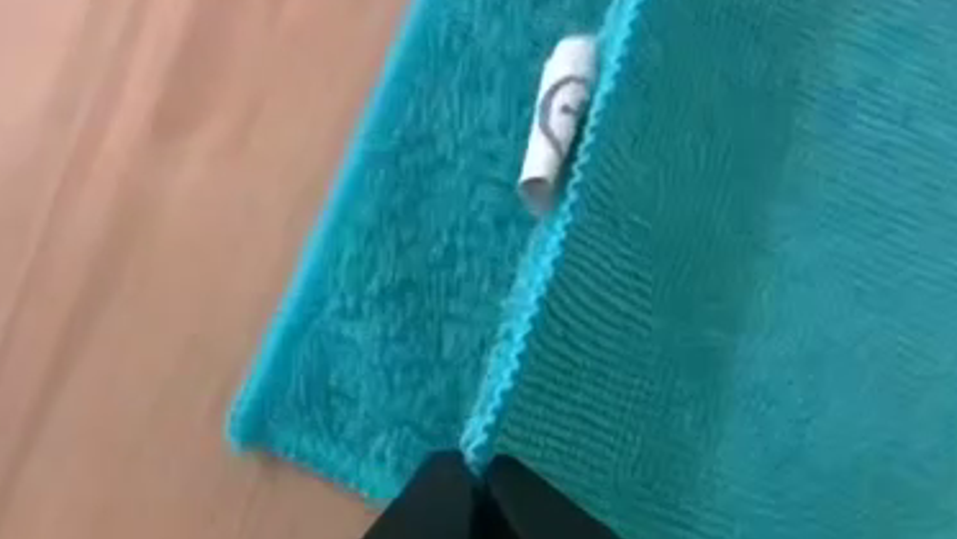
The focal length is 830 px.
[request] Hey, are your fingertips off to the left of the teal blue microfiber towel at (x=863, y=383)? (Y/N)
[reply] Y
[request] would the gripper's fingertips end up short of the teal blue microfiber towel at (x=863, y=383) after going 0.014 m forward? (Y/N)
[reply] Y
